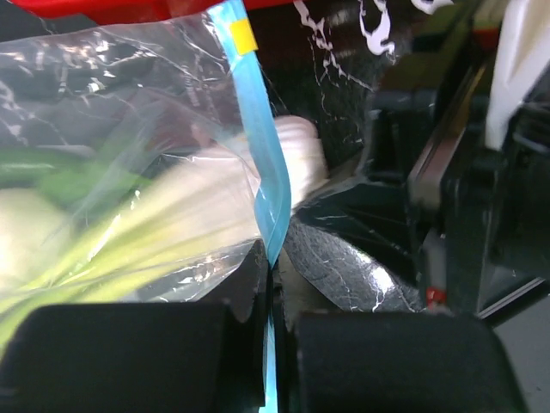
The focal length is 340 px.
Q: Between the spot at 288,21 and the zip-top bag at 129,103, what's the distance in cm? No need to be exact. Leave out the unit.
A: 13
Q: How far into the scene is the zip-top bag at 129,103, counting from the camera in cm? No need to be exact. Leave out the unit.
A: 24
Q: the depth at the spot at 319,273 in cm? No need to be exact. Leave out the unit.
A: 24
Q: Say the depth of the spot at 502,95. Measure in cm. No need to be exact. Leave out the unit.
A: 7
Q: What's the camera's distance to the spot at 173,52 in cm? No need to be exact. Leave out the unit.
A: 23
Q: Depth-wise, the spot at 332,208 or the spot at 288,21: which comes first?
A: spot at 332,208
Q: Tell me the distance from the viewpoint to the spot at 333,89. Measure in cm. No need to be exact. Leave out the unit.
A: 22
